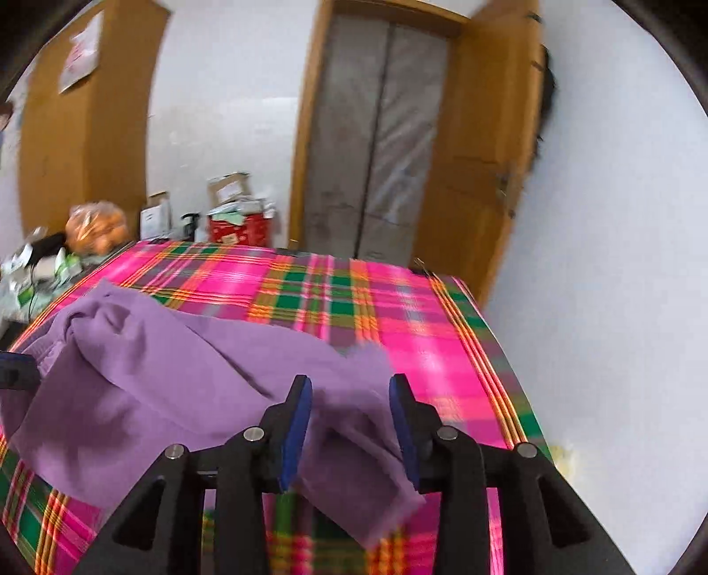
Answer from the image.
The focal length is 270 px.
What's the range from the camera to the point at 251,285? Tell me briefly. Somewhere near 0.401 m.
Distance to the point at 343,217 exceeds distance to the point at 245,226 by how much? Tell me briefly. About 0.570 m.
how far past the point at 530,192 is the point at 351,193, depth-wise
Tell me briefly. About 0.786 m.
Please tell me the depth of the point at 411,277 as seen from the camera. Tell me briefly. 0.501 m, roughly.
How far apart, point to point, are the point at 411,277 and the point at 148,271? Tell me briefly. Around 0.502 m.
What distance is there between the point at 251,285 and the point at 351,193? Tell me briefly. Looks like 1.492 m.
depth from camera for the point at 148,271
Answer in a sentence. I'd estimate 0.400 m.
